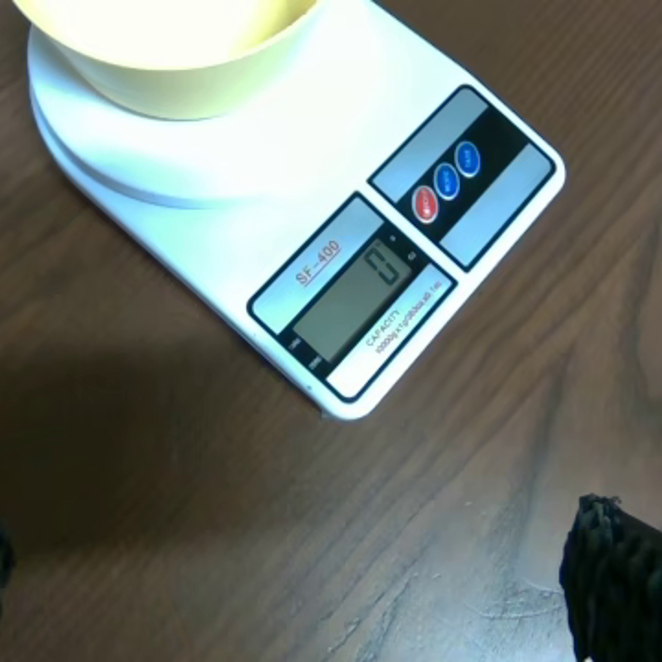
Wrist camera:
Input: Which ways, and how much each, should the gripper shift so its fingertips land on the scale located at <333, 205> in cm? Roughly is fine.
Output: Head 2 centimeters right, 1 centimeter up and 17 centimeters forward.
